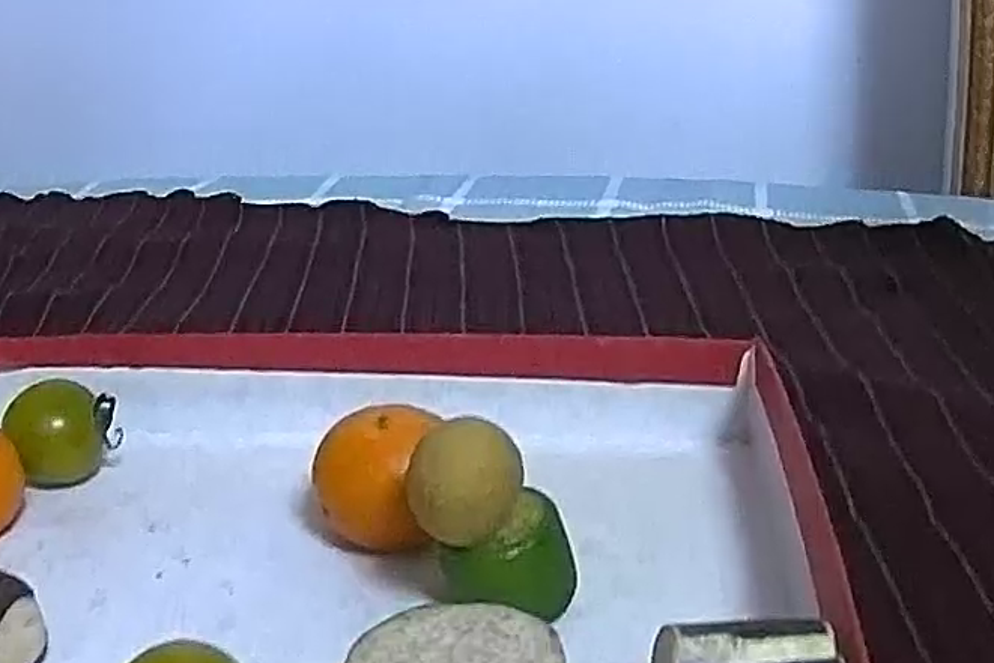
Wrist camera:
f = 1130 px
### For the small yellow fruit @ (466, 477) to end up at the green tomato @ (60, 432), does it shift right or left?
left

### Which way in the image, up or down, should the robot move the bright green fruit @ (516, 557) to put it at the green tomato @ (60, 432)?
up

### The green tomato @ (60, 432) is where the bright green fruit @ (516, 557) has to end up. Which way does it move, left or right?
left

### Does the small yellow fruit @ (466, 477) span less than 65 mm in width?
Yes

